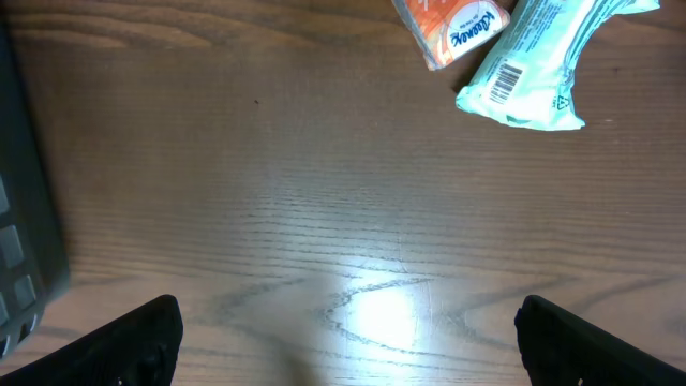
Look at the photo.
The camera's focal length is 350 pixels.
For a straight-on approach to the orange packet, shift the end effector 2.5 in right and 2.8 in up.
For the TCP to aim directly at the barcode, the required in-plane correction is 4.0 in right and 1.8 in up.
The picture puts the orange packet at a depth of 8.2 in.
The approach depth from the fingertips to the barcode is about 6.2 in.
